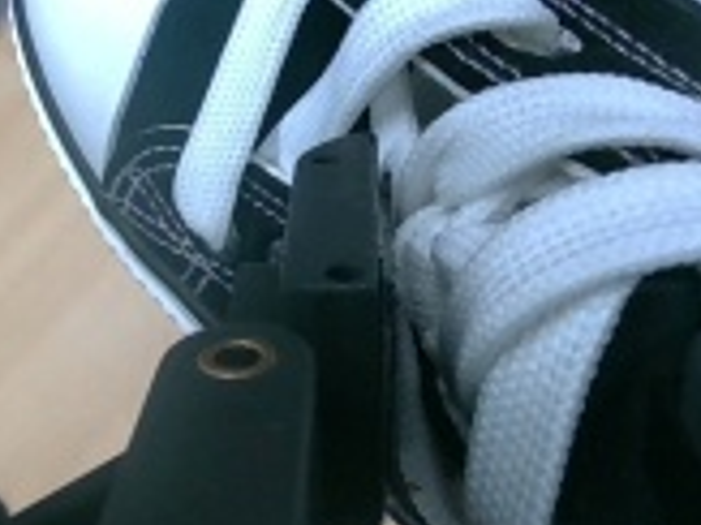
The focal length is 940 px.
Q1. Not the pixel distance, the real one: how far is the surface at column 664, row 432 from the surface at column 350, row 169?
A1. 4.4 centimetres

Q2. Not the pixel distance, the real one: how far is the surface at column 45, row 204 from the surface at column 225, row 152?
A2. 34.3 centimetres

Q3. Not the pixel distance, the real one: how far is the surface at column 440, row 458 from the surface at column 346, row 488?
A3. 1.6 centimetres

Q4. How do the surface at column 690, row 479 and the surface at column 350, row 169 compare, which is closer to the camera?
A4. the surface at column 690, row 479

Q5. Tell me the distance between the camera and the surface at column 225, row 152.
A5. 13.0 centimetres

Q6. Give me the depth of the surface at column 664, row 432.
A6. 8.4 centimetres

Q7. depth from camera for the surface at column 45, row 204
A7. 44.9 centimetres

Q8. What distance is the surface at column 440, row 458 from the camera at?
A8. 10.1 centimetres

